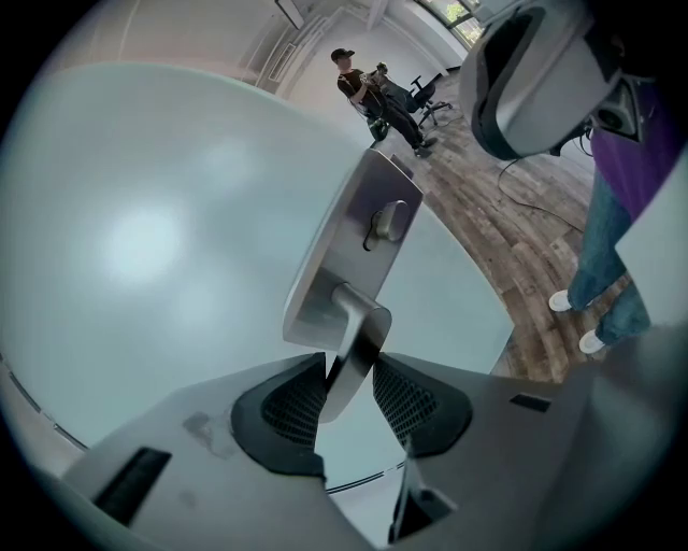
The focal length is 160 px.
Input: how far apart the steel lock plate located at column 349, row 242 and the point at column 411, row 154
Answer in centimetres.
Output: 282.5
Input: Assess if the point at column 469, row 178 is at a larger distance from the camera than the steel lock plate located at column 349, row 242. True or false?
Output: True.
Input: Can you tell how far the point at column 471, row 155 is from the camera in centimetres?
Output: 113.5
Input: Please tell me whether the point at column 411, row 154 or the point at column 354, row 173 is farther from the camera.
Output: point at column 411, row 154
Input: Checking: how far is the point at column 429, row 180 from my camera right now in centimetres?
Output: 156.7
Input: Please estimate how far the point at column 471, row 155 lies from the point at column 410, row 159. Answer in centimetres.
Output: 108.5
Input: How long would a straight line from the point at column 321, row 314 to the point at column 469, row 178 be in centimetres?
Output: 175.4
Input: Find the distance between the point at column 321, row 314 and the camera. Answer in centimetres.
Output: 12.1
